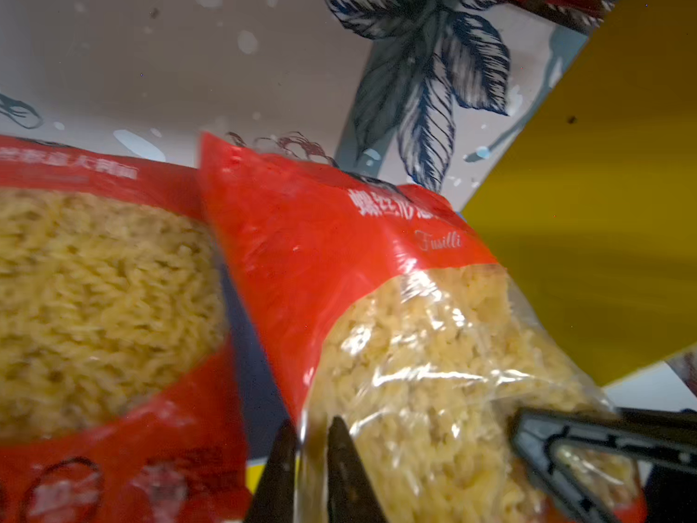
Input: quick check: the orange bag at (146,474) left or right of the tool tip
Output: Left
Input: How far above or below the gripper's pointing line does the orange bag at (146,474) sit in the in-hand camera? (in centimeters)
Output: Down 2.2 centimeters
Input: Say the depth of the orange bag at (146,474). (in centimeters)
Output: 10.6 centimeters
